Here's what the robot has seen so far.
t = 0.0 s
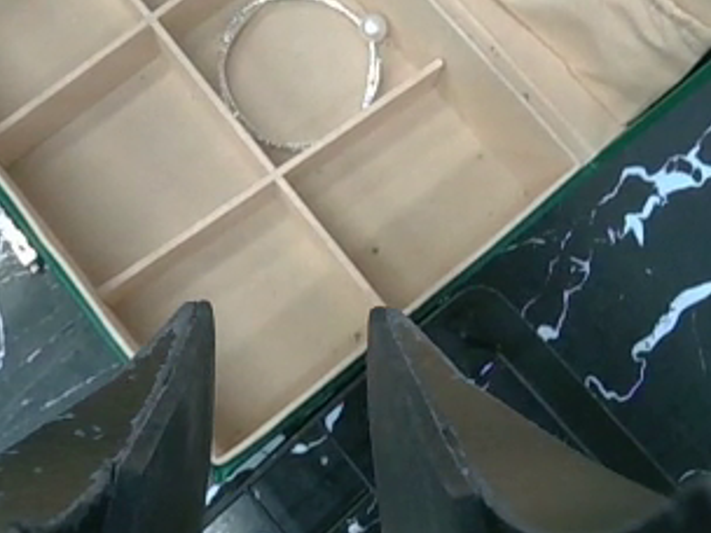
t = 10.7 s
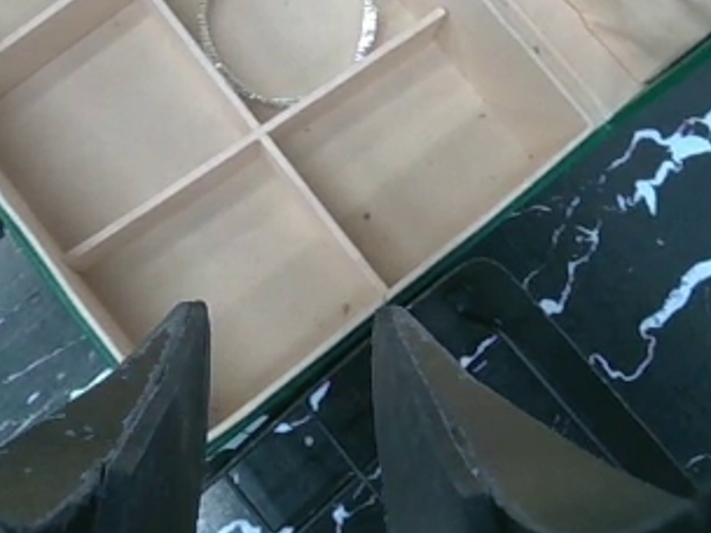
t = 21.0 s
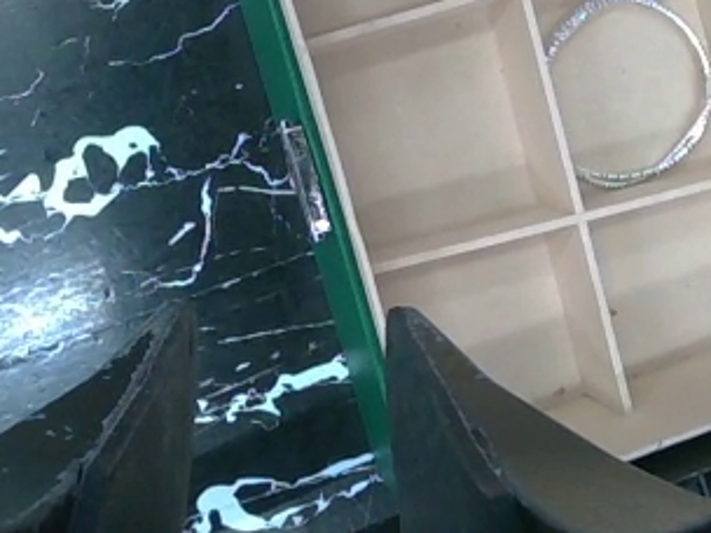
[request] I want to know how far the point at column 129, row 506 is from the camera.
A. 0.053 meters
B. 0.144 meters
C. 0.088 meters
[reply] C
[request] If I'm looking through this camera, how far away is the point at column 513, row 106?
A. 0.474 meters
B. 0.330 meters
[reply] B
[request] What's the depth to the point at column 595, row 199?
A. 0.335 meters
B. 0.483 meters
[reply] A
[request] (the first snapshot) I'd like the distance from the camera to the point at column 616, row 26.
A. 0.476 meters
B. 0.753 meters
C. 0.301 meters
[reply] C
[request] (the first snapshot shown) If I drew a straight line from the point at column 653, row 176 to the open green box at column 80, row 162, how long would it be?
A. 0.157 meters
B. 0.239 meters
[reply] B
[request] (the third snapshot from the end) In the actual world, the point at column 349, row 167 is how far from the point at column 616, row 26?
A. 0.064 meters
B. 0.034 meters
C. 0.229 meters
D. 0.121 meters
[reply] D
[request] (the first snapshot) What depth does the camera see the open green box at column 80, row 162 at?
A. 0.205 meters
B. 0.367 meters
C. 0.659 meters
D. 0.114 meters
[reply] B
